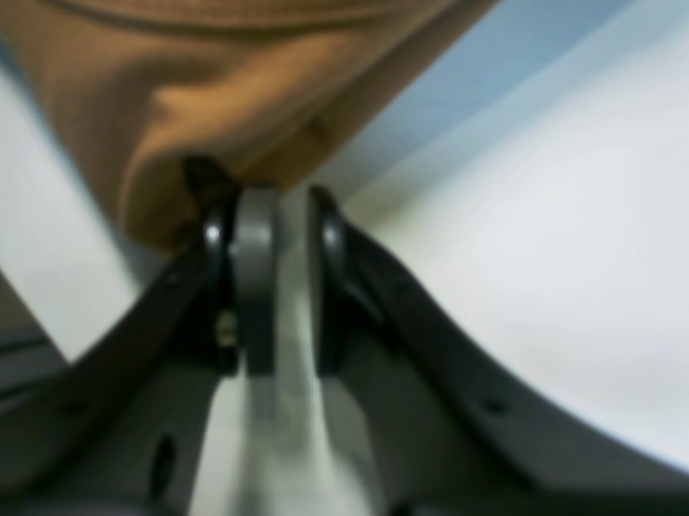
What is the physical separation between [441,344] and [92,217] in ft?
0.45

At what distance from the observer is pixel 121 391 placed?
2.27 inches

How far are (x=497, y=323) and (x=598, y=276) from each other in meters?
0.03

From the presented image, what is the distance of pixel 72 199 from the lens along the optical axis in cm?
15.6

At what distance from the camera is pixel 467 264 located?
0.13m

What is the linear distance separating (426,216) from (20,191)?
0.15 meters

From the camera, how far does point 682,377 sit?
4.93 inches

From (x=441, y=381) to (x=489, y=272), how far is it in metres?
0.07

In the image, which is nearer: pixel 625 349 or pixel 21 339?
pixel 625 349

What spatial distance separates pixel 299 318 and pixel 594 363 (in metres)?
0.08

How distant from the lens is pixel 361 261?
0.09 meters

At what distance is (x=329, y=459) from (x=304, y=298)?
50 millimetres

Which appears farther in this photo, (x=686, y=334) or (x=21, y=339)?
(x=21, y=339)

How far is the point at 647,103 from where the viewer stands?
12.4cm

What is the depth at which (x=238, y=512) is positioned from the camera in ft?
0.47

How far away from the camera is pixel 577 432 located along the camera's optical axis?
0.06 meters

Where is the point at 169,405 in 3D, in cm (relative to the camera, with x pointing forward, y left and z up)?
(7.1, 2.9, -2.4)

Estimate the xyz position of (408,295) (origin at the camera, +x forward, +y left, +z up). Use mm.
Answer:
(83, -11, -7)

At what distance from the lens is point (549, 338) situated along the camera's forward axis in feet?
0.43

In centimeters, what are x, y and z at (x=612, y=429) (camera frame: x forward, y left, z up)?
(12.8, -6.9, -4.5)

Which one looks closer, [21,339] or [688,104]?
[688,104]
